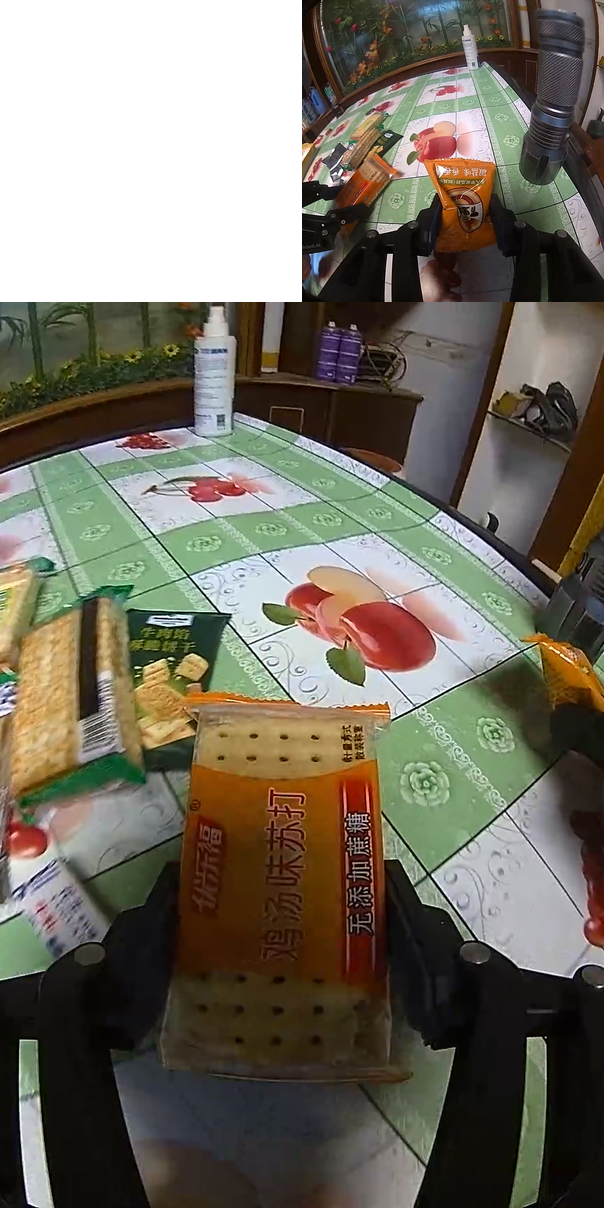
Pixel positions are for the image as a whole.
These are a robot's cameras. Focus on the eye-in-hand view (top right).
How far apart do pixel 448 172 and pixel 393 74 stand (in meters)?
1.294

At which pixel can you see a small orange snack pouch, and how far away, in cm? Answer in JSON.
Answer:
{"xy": [463, 198], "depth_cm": 10.4}

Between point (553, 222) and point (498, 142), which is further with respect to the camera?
point (498, 142)

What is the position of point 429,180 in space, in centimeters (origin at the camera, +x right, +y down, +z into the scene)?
(-2.8, 3.4, 16.4)

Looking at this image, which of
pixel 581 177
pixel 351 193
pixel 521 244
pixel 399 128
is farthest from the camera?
pixel 399 128

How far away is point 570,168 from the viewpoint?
0.121 meters

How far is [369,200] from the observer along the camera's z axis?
15.1 cm

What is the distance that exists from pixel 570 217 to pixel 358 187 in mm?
239

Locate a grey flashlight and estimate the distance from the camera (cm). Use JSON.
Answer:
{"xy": [551, 111], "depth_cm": 7.9}

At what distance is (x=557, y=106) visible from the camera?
0.074 meters

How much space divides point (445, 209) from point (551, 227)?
0.097 meters

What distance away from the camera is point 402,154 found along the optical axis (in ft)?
0.682

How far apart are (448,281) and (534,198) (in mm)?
112

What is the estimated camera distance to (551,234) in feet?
0.198

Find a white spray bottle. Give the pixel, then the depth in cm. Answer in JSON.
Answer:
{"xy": [471, 47], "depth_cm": 38.9}

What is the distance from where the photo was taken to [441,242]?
91mm

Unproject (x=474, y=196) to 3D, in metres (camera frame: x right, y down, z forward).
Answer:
(0.016, 0.034, 0.104)

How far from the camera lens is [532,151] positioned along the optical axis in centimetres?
10.9

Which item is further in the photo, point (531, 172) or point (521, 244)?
point (531, 172)

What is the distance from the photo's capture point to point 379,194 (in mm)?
161
